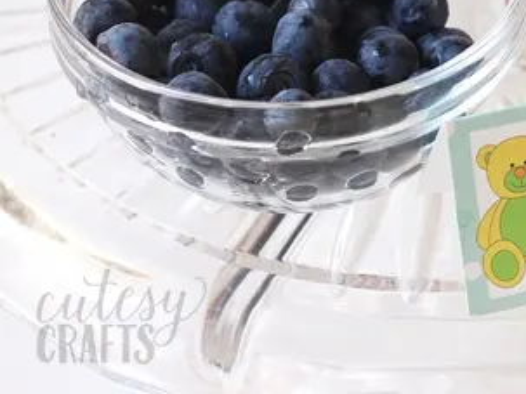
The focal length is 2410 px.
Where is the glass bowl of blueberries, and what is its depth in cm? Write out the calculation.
Location: (285, 16)
Edge pixels: (52, 13), (525, 16)
Size in pixels = √((525 − 52)² + (16 − 13)²) = 473 px
Actual size ≈ 11.6 cm
Depth = focal length × actual size ÷ size in pixels = 2410 × 11.6 ÷ 473 = 59.1 cm
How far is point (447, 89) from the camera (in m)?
0.570
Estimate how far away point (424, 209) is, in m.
0.605
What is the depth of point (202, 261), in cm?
59.2
